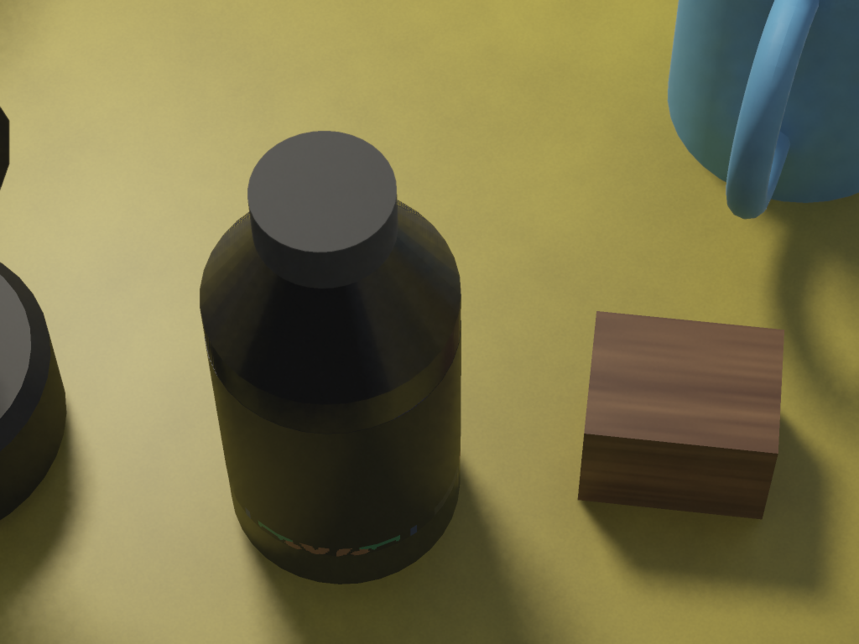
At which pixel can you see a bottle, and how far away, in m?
(335, 364), 0.477 m

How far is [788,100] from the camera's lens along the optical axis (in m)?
0.576

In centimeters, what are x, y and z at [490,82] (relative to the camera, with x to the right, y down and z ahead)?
(1.7, -6.5, 63.3)

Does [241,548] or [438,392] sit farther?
[241,548]

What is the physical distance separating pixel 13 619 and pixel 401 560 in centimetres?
9.3

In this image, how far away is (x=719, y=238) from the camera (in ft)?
1.983

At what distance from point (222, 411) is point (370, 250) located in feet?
0.226

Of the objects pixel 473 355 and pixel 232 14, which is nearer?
pixel 473 355

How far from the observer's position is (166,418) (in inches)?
22.70

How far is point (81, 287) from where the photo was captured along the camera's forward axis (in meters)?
0.598

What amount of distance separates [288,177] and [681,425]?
0.407 ft

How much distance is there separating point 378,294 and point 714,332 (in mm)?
110

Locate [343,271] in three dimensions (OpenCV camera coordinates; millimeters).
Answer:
(-17, -10, 463)

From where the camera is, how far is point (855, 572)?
0.552 metres

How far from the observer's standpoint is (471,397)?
22.80 inches

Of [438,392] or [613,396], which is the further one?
[613,396]

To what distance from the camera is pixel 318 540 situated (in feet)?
1.749

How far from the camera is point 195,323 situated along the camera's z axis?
592 millimetres
